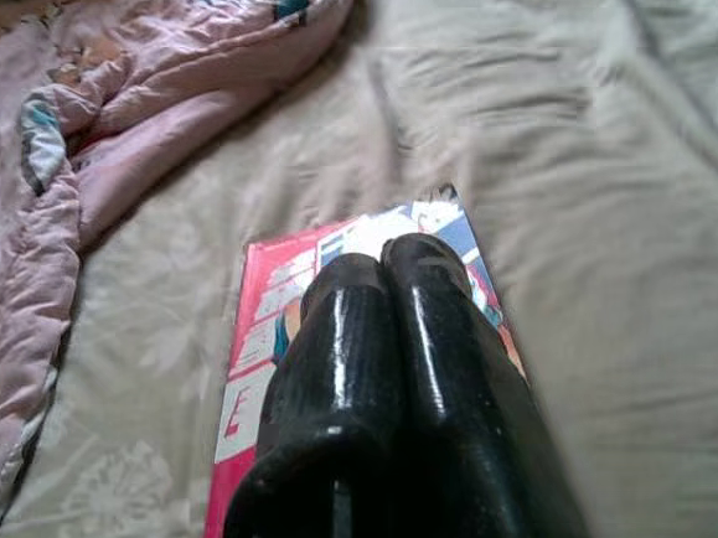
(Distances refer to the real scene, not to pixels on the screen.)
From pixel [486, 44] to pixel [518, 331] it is 35.0cm.
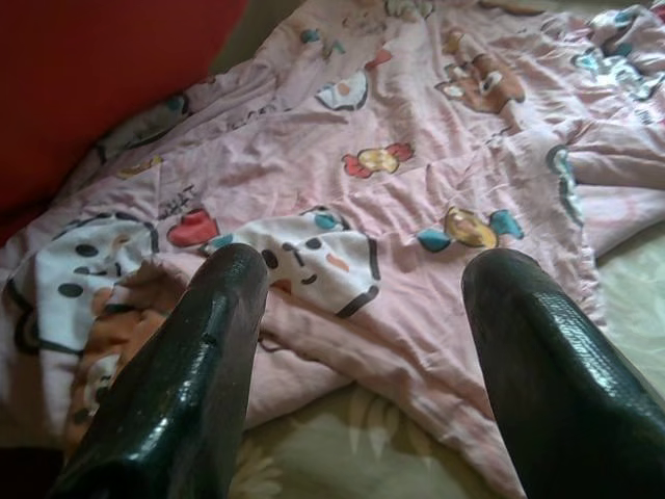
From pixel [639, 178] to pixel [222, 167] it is 58.6cm.
